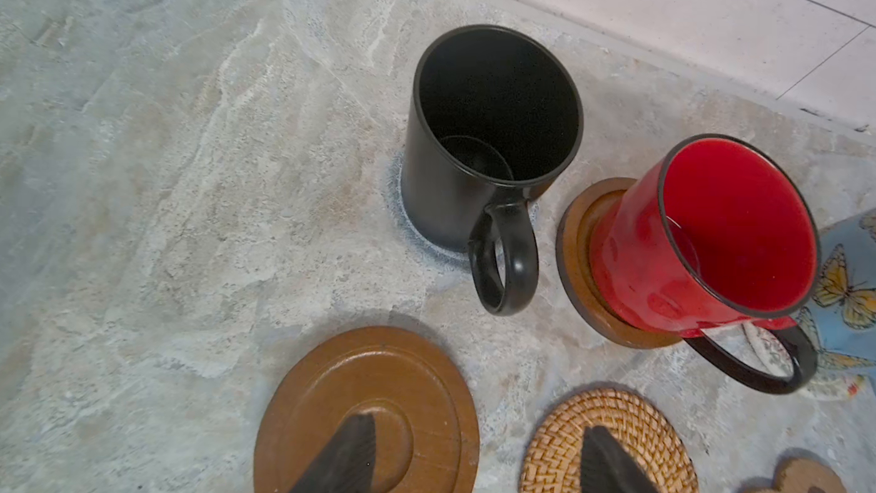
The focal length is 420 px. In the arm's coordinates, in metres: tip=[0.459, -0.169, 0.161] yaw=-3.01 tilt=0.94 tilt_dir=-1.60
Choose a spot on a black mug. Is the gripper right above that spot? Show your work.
Black mug: pixel (490, 75)
Going straight down, the gripper lands at: (410, 424)
Offset right in the image ≈ 0.026 m
Offset up in the image ≈ 0.161 m
Image right, in the arm's axes = (cos(yaw), sin(yaw)) = (cos(-3.01), sin(-3.01)) = (-0.991, -0.131)
Image up, in the arm's axes = (-sin(yaw), cos(yaw)) = (0.131, -0.991)
Move = offset right * image right + offset up * image up = 0.026 * (-0.991, -0.131) + 0.161 * (0.131, -0.991) = (-0.005, -0.163) m
Target = tip + move = (0.459, -0.169) + (-0.005, -0.163) = (0.454, -0.332) m
Length of the move = sqrt((-0.005)^2 + (-0.163)^2) = 0.163 m
Lined up (within 0.02 m)? 0.163 >= 0.02, so no
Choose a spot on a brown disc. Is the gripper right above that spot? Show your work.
Brown disc: pixel (381, 372)
Going straight down, the gripper lands at: (410, 424)
Offset right in the image ≈ -0.017 m
Offset up in the image ≈ 0.023 m
Image right, in the arm's axes = (cos(yaw), sin(yaw)) = (cos(-3.01), sin(-3.01)) = (-0.991, -0.131)
Image up, in the arm's axes = (-sin(yaw), cos(yaw)) = (0.131, -0.991)
Move = offset right * image right + offset up * image up = -0.017 * (-0.991, -0.131) + 0.023 * (0.131, -0.991) = (0.020, -0.021) m
Target = tip + move = (0.459, -0.169) + (0.020, -0.021) = (0.479, -0.190) m
Length of the move = sqrt(0.020^2 + (-0.021)^2) = 0.029 m
Lined up (within 0.02 m)? 0.029 >= 0.02, so no
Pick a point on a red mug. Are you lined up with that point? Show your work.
Red mug: pixel (703, 250)
Going straight down, the gripper lands at: (410, 424)
Offset right in the image ≈ 0.185 m
Offset up in the image ≈ 0.094 m
Image right, in the arm's axes = (cos(yaw), sin(yaw)) = (cos(-3.01), sin(-3.01)) = (-0.991, -0.131)
Image up, in the arm's axes = (-sin(yaw), cos(yaw)) = (0.131, -0.991)
Move = offset right * image right + offset up * image up = 0.185 * (-0.991, -0.131) + 0.094 * (0.131, -0.991) = (-0.171, -0.117) m
Target = tip + move = (0.459, -0.169) + (-0.171, -0.117) = (0.288, -0.286) m
Length of the move = sqrt((-0.171)^2 + (-0.117)^2) = 0.207 m
Lined up (within 0.02 m)? 0.207 >= 0.02, so no
